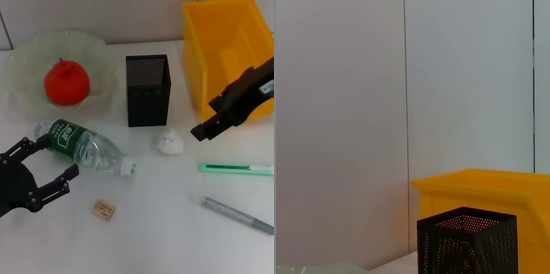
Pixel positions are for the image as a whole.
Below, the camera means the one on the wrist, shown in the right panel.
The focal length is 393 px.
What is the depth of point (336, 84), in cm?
51.1
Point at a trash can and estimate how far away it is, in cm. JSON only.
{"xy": [528, 211], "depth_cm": 44.6}
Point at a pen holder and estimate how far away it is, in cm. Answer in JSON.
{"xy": [466, 246], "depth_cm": 33.9}
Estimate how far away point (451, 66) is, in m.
0.689
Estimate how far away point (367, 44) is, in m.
0.548
